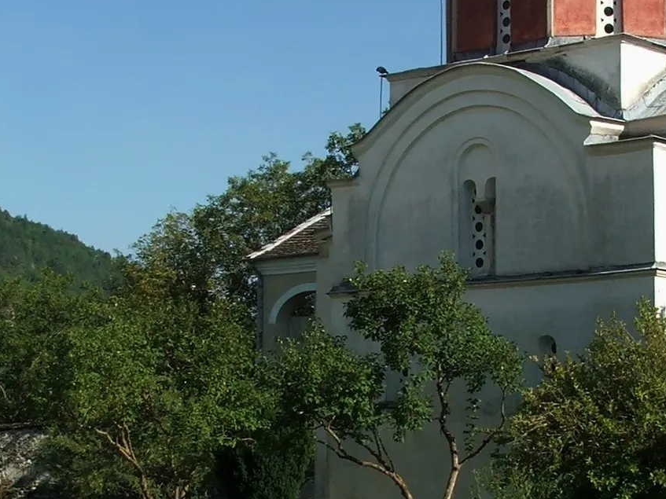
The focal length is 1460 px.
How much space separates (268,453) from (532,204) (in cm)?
901

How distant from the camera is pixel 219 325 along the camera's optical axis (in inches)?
966

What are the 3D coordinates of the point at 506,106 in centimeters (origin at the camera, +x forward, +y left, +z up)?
(2067, -247, 204)

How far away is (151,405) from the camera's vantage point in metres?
22.7

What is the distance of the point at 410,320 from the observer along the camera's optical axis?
18210mm

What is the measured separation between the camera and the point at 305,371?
18.2 meters

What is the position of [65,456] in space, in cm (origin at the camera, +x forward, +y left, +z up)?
(3145, 562, -439)

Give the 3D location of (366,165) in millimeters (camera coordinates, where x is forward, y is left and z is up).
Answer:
(22592, -516, 1298)

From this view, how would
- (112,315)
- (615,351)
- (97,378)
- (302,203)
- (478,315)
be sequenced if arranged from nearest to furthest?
(615,351)
(478,315)
(97,378)
(112,315)
(302,203)

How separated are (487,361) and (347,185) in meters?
5.45

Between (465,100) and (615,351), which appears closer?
(615,351)

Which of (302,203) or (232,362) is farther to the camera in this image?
(302,203)

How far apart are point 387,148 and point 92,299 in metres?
23.0

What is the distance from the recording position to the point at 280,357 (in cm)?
2203

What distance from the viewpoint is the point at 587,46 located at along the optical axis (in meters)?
20.7

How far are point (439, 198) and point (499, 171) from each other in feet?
3.76

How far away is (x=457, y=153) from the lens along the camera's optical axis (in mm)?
21394

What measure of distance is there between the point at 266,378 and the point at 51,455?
1571 centimetres

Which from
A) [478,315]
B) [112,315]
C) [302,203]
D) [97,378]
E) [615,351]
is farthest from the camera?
[302,203]

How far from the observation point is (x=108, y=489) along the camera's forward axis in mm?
25326

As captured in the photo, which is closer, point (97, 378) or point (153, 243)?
point (97, 378)

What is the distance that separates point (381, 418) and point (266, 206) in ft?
74.0

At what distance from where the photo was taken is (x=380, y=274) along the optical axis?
18.6m
